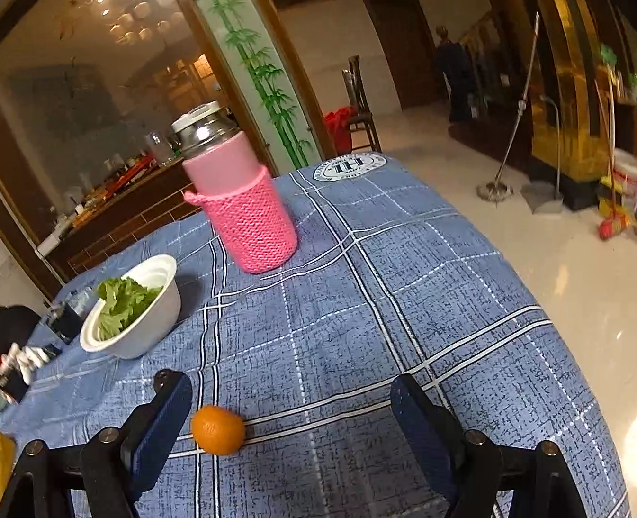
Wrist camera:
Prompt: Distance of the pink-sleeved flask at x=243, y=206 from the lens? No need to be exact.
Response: 10 inches

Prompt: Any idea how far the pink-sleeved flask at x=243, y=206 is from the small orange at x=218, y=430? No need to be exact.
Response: 8 inches

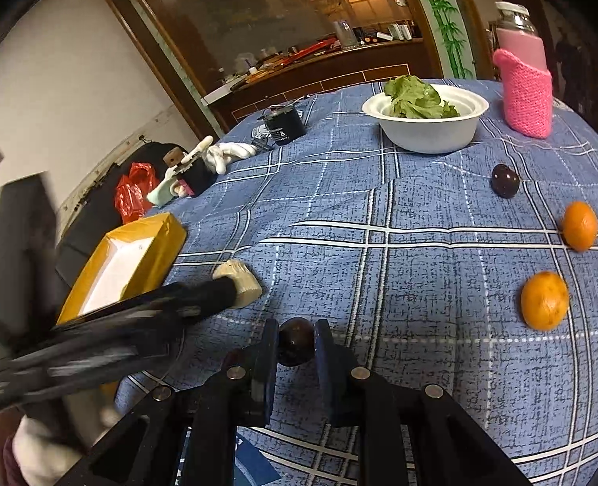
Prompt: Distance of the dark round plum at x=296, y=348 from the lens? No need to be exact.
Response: 4 inches

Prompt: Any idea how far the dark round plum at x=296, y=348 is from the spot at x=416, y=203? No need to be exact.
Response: 6 inches

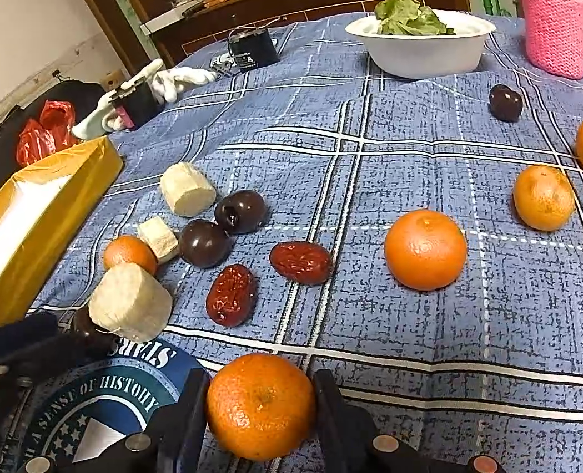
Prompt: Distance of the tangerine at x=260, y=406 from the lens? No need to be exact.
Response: 4 inches

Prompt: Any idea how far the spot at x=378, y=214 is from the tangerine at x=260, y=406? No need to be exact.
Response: 5 inches

